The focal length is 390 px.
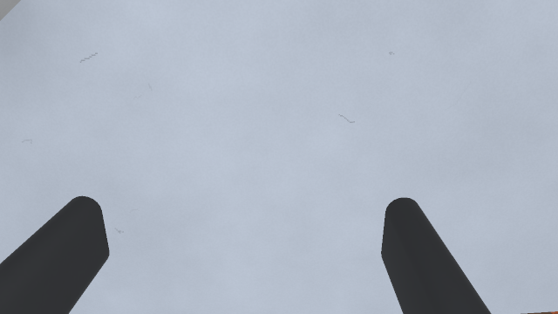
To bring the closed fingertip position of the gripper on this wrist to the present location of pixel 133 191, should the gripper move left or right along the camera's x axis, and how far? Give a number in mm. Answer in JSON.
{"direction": "left", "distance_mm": 54}

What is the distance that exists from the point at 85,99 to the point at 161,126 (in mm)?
30

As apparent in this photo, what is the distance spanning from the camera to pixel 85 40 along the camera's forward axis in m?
0.144

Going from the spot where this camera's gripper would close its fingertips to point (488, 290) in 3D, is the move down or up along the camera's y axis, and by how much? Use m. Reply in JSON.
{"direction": "down", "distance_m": 0.045}

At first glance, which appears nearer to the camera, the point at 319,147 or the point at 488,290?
the point at 319,147

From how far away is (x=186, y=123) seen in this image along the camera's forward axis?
155mm

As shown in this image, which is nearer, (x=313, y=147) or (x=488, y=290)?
(x=313, y=147)

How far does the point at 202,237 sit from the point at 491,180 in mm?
126

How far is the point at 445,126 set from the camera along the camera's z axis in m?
0.154

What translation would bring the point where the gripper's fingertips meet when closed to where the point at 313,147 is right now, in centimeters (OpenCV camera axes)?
(2.2, -2.1, 6.5)

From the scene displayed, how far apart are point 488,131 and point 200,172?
116 mm

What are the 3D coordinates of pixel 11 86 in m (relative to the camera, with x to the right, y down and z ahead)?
(-0.103, -0.027, 0.151)

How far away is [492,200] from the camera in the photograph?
16.6 centimetres

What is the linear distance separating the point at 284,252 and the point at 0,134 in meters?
0.128

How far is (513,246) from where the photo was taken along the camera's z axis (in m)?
0.174

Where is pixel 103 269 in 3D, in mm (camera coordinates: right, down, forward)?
(-82, 52, 183)

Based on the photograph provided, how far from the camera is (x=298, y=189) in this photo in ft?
0.543

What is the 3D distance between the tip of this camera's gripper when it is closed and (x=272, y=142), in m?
0.069

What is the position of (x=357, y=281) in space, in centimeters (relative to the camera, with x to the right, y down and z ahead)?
(3.6, 5.8, 18.3)

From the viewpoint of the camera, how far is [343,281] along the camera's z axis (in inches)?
7.22

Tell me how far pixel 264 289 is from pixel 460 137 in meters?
0.110

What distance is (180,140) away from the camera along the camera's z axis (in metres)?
0.158

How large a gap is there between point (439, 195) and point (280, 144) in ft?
0.233

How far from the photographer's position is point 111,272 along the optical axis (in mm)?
184
